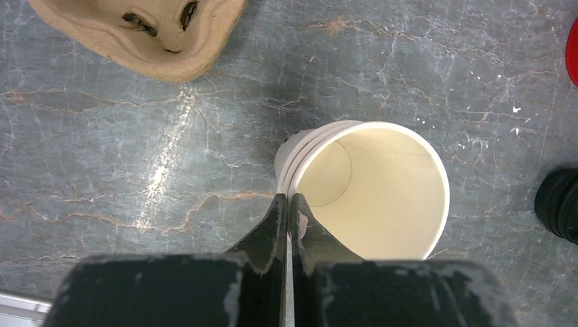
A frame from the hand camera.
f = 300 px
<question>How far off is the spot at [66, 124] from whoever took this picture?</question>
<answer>approx. 9.4 inches</answer>
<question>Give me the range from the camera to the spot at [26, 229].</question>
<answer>approx. 9.8 inches</answer>
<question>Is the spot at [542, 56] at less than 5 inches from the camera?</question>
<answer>no</answer>
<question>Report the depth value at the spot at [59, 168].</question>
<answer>approx. 9.7 inches</answer>
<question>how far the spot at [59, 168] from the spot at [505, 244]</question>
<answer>approx. 19.4 inches</answer>
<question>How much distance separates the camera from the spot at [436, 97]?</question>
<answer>approx. 12.0 inches</answer>
